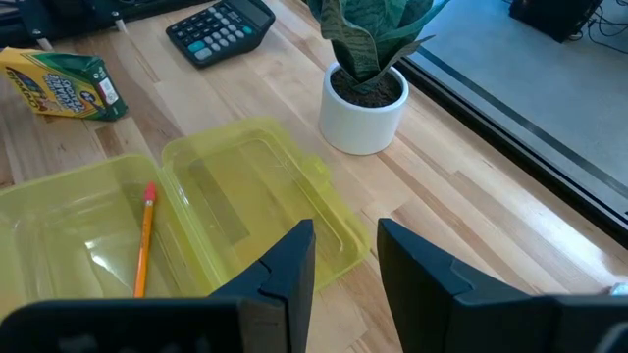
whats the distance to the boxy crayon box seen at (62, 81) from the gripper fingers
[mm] About 401 mm.
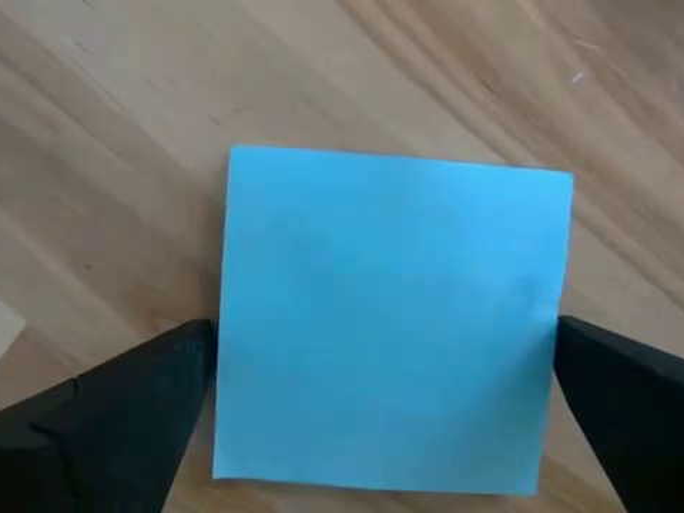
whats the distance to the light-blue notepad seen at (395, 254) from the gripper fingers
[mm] About 21 mm.
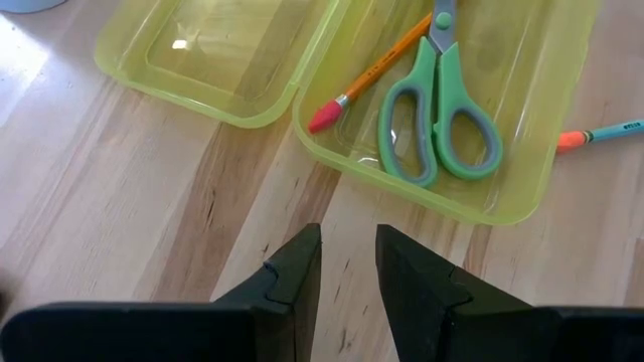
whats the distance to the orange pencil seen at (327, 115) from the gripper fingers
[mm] About 117 mm.
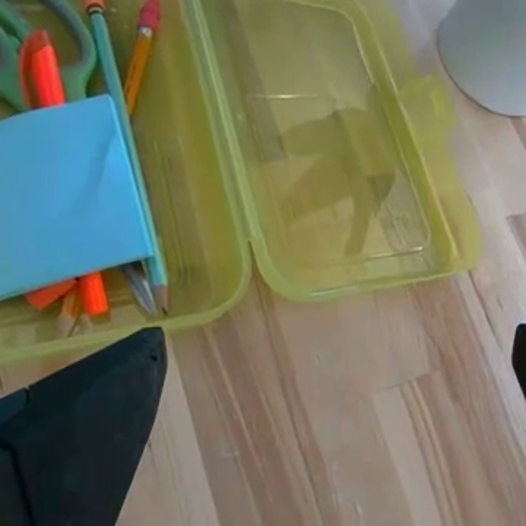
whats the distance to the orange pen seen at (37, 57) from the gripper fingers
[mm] About 209 mm.
